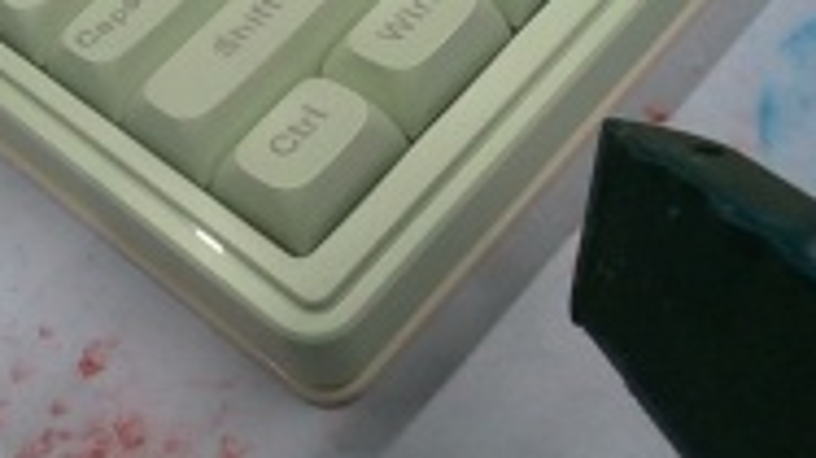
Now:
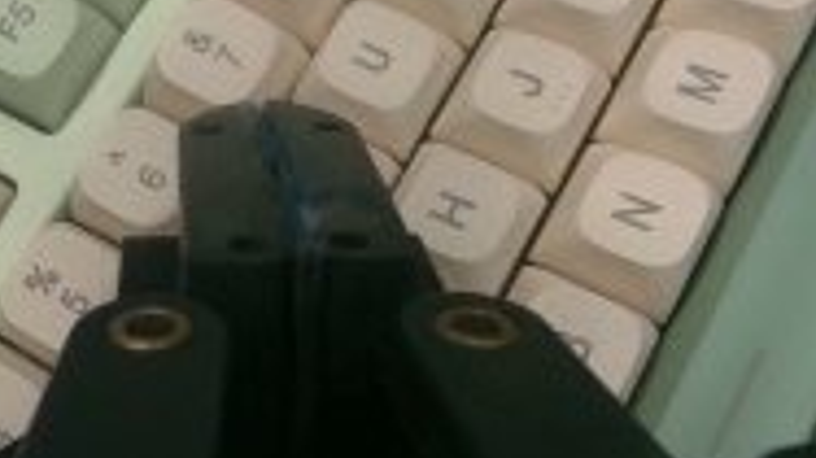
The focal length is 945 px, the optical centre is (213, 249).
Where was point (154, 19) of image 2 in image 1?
out of view
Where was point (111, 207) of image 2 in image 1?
out of view
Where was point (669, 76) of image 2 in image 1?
out of view
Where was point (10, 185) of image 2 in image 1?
out of view
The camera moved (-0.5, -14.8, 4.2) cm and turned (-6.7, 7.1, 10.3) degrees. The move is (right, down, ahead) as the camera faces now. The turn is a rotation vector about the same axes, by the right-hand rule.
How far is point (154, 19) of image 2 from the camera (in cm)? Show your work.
Match in image 1: out of view, so can't triangulate
Estimated depth ≈ 13.7 cm
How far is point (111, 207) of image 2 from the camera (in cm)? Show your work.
Match in image 1: out of view, so can't triangulate
Estimated depth ≈ 12.2 cm
